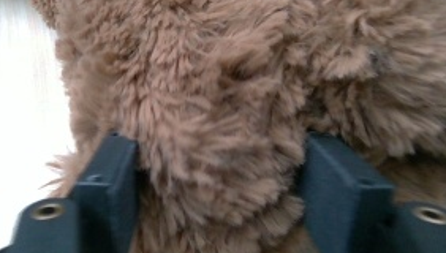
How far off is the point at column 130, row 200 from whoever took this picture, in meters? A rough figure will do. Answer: roughly 0.08 meters
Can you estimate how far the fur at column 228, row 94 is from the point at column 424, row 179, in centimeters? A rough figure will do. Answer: roughly 6 centimeters
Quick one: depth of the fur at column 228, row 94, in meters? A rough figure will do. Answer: roughly 0.09 meters
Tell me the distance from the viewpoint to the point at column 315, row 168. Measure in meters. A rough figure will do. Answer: roughly 0.09 meters
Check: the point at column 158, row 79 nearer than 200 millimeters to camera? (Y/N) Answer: Y
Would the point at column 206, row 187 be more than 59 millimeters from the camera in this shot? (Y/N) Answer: Y
